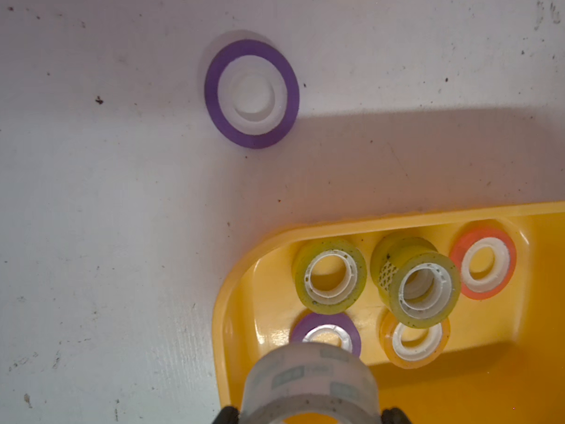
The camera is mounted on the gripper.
The real-world width of the purple tape roll at <243, 48> is close to 53 mm.
The camera is separated from the purple tape roll at <243, 48> by 173 mm.
